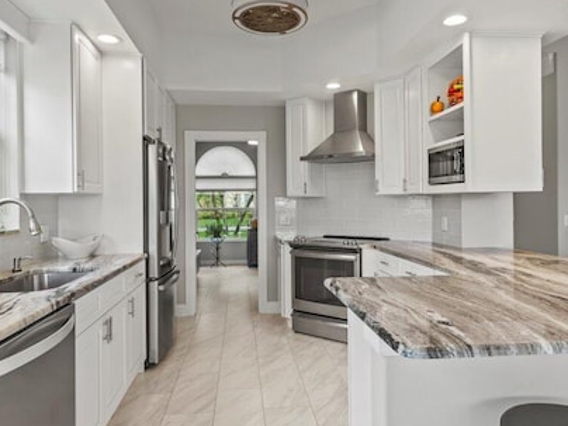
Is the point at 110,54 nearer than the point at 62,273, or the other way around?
the point at 62,273

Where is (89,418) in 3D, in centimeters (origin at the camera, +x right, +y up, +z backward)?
(-95, -100, -218)

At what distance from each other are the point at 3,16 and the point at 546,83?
4.34 m

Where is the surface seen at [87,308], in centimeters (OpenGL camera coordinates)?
(-95, -46, -217)

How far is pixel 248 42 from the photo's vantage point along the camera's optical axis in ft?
15.2

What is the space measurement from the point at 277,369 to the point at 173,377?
30.8 inches

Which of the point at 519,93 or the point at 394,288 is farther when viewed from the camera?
the point at 519,93

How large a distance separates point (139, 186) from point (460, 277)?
2346mm

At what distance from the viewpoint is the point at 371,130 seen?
184 inches

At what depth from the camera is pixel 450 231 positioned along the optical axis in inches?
146

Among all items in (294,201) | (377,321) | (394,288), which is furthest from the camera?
(294,201)

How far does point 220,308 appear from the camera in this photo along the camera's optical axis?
5.47 m

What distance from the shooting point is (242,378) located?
10.8ft

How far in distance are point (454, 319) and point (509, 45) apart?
240 centimetres

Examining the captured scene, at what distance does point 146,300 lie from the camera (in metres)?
3.43

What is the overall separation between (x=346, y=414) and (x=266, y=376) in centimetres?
82

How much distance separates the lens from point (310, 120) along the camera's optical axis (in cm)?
487

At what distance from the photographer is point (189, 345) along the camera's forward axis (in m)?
4.04

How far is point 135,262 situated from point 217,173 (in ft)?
23.0

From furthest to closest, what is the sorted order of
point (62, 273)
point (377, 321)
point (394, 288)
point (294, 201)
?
point (294, 201) → point (62, 273) → point (394, 288) → point (377, 321)

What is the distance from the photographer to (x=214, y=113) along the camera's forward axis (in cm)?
518

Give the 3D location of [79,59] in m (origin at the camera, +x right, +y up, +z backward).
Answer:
(-1.33, 1.00, -2.93)
